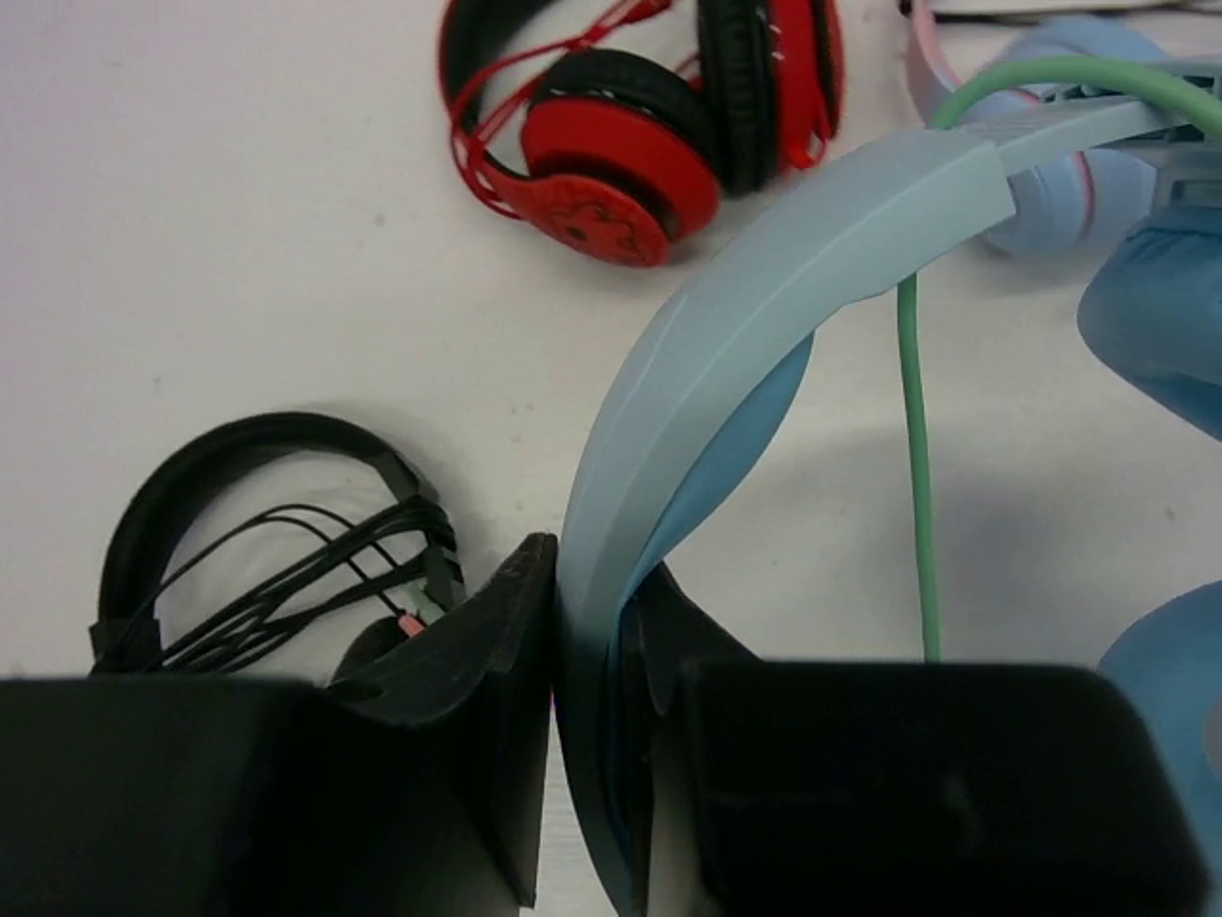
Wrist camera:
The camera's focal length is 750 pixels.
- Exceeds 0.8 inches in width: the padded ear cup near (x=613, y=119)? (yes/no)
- Yes.
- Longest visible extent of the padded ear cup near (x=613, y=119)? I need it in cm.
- Approx. 7.5 centimetres.
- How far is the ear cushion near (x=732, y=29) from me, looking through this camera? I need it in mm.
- Approx. 264 millimetres.
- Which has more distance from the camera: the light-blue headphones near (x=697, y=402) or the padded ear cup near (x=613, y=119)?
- The padded ear cup.
